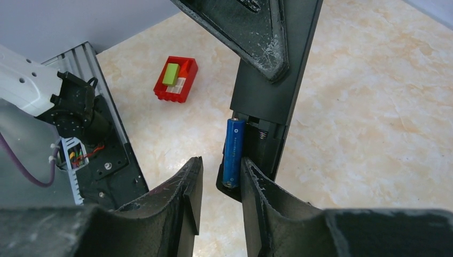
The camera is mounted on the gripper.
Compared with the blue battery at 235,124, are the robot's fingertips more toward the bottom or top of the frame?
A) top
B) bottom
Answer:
B
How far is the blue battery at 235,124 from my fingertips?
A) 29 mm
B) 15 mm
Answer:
A
